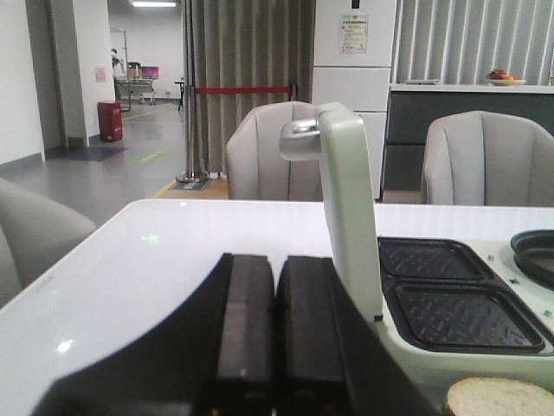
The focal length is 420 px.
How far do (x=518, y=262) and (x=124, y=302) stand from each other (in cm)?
48.0

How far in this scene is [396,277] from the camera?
484 millimetres

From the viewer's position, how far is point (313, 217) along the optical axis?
858 millimetres

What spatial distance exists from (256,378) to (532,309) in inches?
17.21

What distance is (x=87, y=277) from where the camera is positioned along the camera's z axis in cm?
59.8

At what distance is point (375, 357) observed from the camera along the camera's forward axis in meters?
0.08

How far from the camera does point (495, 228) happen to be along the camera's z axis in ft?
2.62

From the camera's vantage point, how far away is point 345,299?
0.09 m

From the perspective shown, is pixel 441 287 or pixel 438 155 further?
pixel 438 155

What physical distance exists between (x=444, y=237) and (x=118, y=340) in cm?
55.7

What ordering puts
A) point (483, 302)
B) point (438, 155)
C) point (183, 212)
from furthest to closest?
point (438, 155) → point (183, 212) → point (483, 302)

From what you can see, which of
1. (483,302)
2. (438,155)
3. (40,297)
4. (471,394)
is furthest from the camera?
(438,155)

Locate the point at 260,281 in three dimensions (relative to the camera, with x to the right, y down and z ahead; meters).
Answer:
(-0.004, 0.022, 0.102)

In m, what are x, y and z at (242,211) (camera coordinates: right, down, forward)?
(-0.074, 0.047, 0.891)

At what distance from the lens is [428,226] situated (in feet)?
2.63

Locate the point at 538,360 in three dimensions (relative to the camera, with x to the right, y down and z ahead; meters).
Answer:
(0.213, 0.140, 0.348)

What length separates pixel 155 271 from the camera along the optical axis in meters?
0.61

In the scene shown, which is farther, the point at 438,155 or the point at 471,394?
the point at 438,155

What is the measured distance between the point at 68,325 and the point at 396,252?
0.41m

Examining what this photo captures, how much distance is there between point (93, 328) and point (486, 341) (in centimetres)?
40.6

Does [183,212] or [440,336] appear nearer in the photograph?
[440,336]

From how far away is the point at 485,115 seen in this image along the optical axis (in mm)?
1420

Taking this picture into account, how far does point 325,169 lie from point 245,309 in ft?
0.87
